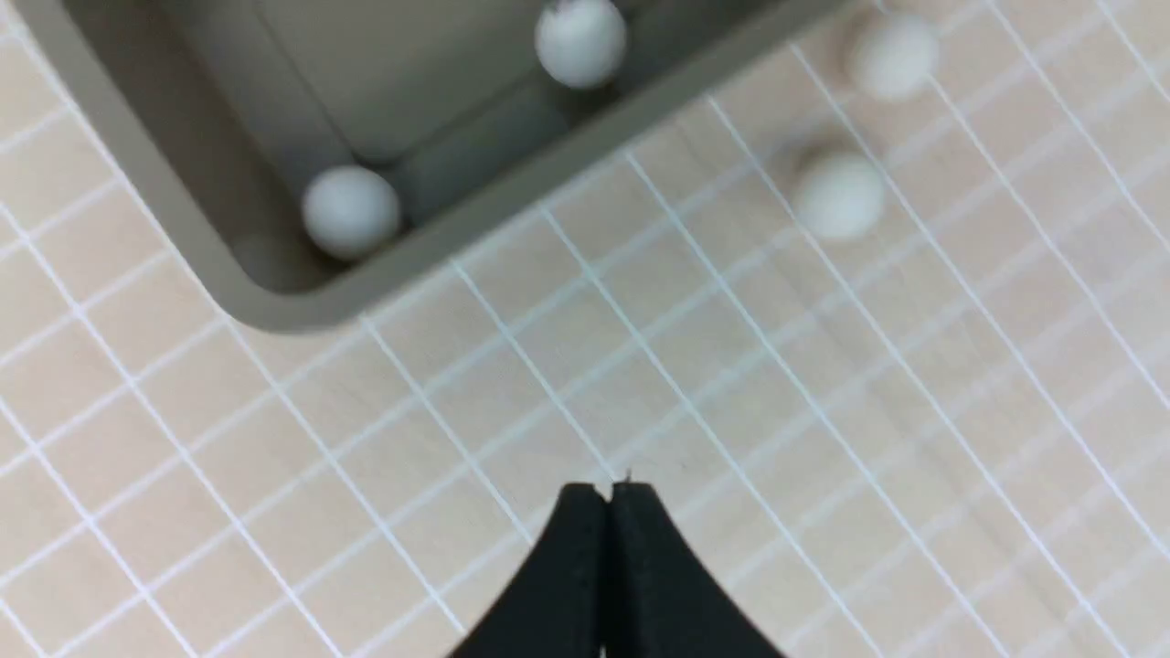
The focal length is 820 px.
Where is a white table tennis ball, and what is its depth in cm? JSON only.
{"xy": [570, 65], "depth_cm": 35.4}
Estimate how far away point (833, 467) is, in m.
0.39
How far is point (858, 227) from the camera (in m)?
0.38
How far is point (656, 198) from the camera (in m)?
0.39
